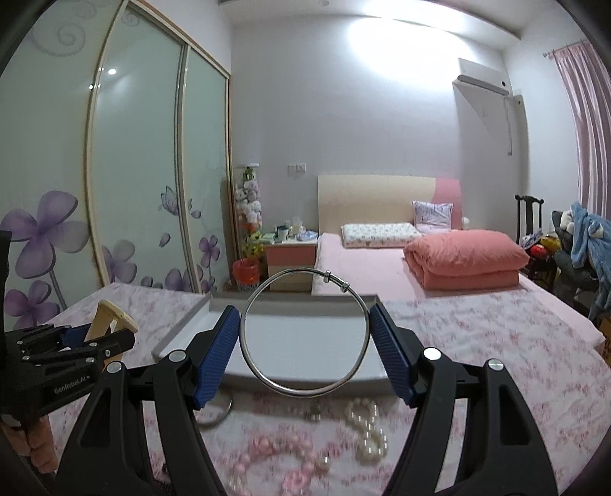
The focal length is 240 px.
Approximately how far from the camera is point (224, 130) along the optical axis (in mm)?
2035

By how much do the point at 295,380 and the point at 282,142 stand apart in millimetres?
2222

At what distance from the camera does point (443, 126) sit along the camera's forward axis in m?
1.875

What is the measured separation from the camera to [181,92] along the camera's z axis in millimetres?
1236

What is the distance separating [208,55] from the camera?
1414mm

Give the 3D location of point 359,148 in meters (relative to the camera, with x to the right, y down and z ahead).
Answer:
(0.508, -0.941, 2.048)

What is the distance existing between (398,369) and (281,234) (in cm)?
205.5

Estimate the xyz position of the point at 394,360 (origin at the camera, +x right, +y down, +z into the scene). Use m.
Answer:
(0.034, 0.043, 0.078)

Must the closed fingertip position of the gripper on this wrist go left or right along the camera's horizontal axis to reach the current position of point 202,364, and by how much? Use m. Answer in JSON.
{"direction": "left", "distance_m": 0.037}

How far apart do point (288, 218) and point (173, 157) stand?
123.7 centimetres

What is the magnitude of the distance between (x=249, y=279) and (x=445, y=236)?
5.121ft

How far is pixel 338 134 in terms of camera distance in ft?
6.681

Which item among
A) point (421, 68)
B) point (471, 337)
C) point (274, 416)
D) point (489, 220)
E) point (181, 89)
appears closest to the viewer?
point (274, 416)

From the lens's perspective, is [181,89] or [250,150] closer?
[181,89]

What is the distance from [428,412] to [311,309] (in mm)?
371

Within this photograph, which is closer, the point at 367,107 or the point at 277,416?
the point at 277,416

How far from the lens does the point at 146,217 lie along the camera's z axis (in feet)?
3.690

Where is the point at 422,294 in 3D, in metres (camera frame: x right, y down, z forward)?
(0.578, 0.232, 1.049)

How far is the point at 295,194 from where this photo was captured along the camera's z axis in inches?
87.44

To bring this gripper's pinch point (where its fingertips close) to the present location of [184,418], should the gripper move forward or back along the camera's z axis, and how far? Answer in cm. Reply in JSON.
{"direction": "back", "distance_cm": 8.5}

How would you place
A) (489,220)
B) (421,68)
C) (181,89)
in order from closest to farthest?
(181,89) → (421,68) → (489,220)

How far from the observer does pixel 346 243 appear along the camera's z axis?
1.804 m

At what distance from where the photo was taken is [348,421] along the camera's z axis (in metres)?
0.192

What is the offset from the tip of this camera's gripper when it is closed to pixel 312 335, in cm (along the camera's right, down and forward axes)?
(1.1, 10.0, 22.0)

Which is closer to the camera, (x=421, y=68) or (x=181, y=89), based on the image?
(x=181, y=89)

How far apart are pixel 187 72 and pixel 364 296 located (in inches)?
76.22

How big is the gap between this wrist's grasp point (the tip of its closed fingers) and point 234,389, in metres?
0.192
